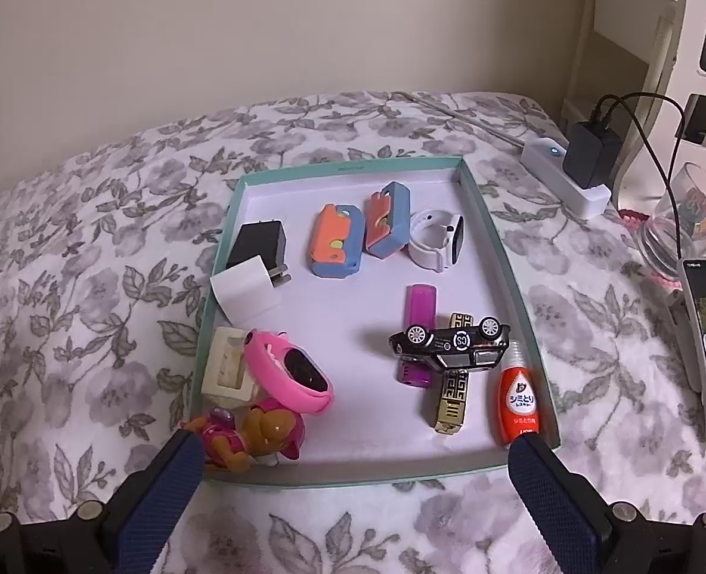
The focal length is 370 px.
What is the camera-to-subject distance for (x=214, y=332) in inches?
10.38

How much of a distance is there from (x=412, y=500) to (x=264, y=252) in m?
0.213

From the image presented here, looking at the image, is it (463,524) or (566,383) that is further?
(566,383)

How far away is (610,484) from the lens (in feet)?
0.597

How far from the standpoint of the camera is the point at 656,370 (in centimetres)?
22.7

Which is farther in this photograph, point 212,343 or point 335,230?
point 335,230

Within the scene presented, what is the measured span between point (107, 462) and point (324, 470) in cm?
17.7

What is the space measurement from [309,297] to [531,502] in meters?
0.235

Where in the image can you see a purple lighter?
(418, 315)

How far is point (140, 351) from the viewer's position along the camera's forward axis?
0.277 metres

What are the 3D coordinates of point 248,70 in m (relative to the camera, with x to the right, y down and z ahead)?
(-0.169, -0.362, 0.513)

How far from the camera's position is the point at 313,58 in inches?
20.00

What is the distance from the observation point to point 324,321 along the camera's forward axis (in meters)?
0.278

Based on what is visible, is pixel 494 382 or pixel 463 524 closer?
pixel 463 524

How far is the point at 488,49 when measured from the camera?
1.603 feet

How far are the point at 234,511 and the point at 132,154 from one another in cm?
56.3

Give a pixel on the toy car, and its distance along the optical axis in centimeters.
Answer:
(451, 346), 20.4 centimeters

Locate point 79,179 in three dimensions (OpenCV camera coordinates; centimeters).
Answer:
(-47.8, -20.5, 49.7)

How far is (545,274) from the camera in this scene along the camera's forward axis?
0.295 meters
